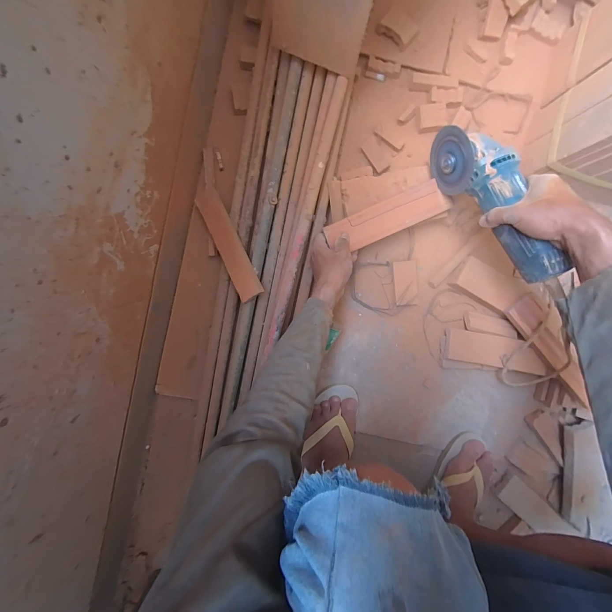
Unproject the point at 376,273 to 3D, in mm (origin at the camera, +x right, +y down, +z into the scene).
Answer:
(147, -67, 551)

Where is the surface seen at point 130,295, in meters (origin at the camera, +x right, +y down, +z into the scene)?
(-0.251, -0.015, 0.380)

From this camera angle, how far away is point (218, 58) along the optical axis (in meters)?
0.494

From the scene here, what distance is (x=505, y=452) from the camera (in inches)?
22.55

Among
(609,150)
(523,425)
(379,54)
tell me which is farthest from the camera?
(523,425)

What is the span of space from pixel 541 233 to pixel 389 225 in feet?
0.695

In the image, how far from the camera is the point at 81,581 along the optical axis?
0.421m

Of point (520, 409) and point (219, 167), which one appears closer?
point (219, 167)

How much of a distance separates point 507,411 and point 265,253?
2.019 ft

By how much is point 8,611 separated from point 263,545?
32.4 cm

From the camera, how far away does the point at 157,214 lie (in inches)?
16.27

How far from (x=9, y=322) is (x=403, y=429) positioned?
24.55 inches

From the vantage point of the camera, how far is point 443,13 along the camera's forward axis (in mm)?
511

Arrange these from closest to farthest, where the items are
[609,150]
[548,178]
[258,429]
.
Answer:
[258,429] → [548,178] → [609,150]

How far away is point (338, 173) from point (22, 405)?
22.15 inches

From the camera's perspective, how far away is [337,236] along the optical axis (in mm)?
474

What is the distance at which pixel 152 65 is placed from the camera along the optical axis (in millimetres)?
334

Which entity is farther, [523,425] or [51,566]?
[523,425]

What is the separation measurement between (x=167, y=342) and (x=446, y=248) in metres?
0.599

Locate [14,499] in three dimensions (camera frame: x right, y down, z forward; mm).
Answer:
(-296, 197, 270)

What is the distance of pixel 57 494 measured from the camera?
328 mm

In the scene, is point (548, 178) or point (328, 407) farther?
point (328, 407)

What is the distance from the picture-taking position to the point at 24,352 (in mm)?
243
